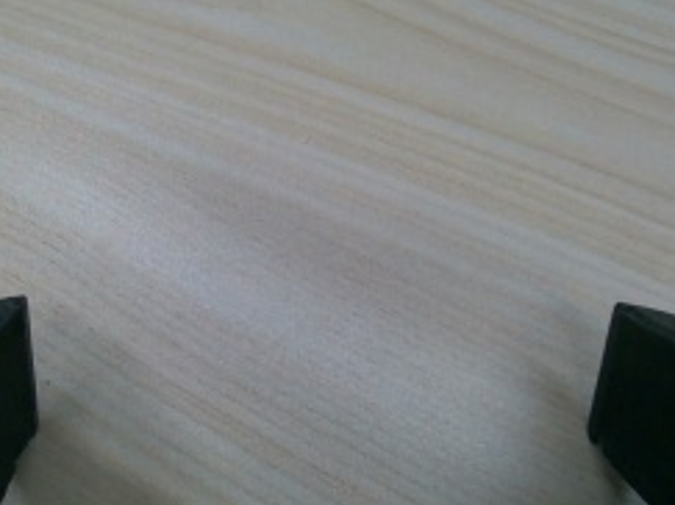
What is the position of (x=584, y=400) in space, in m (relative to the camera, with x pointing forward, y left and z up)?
(0.108, -0.041, -0.025)

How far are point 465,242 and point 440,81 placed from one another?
0.137 ft

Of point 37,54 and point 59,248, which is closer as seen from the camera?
point 59,248

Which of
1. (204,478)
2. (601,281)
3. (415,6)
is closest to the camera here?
(204,478)

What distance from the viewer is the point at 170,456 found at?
94mm

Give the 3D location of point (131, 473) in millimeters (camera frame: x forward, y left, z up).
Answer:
(92, 33, -35)

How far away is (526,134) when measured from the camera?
0.447ft

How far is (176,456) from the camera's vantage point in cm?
9.4

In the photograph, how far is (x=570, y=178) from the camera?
0.132m

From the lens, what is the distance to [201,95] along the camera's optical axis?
0.432ft

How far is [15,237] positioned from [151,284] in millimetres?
29

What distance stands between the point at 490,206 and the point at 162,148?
68mm

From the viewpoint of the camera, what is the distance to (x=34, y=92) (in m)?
0.127

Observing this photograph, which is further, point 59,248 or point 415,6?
point 415,6

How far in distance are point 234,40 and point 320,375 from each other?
83mm

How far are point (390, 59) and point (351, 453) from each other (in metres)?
0.090

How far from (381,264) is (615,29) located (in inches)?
3.51

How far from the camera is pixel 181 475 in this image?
93mm

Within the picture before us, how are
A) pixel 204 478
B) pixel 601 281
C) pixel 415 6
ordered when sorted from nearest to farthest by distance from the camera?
pixel 204 478, pixel 601 281, pixel 415 6

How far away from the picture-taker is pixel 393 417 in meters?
0.102

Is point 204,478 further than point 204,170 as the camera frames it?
No

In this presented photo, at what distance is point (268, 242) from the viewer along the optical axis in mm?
116

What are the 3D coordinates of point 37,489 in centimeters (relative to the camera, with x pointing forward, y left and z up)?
(8.8, 4.7, -3.8)
